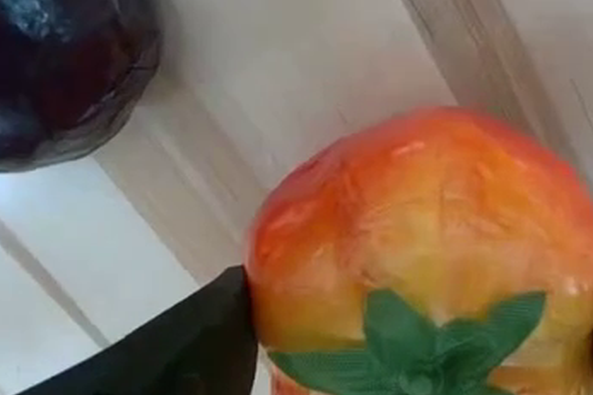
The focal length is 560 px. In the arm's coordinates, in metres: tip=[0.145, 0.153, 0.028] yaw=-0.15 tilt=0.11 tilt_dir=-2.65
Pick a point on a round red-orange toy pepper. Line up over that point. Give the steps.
Round red-orange toy pepper: pixel (426, 236)
Where the gripper would land: (423, 291)
Gap right in the image ~ 0.000 m
Gap up in the image ~ 0.021 m
Image right, in the arm's axes = (cos(yaw), sin(yaw)) = (cos(-0.15), sin(-0.15)) = (0.989, -0.149)
Image up, in the arm's axes = (-sin(yaw), cos(yaw)) = (0.149, 0.989)
Move = gap right * image right + gap up * image up = 0.000 * (0.989, -0.149) + 0.021 * (0.149, 0.989) = (0.003, 0.021) m
Target = tip + move = (0.145, 0.153) + (0.003, 0.021) = (0.148, 0.174) m
Distance to move = sqrt(0.003**2 + 0.021**2) = 0.021 m
Lined up already (within 0.02 m)? 0.021 >= 0.02, so no
